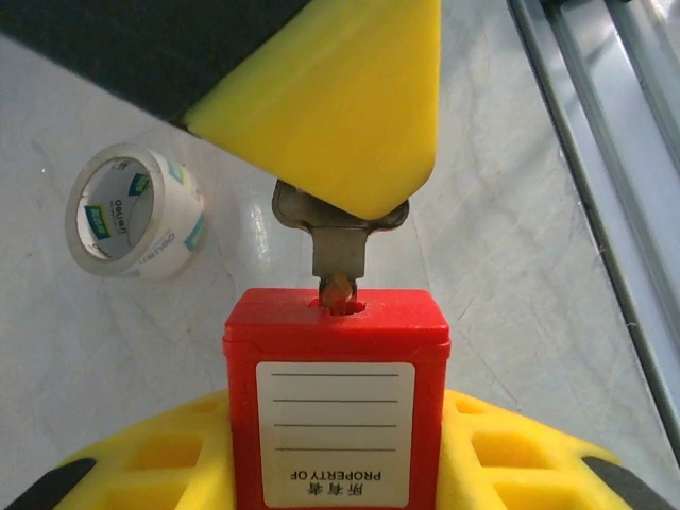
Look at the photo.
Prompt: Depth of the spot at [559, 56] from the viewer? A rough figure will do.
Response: 25 cm.

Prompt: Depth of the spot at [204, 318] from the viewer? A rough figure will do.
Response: 32 cm.

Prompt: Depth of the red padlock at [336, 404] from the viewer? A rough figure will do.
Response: 7 cm.

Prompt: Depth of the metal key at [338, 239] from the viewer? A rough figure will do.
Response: 7 cm.

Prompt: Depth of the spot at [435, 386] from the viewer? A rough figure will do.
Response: 7 cm.

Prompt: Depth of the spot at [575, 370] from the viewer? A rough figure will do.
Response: 22 cm.

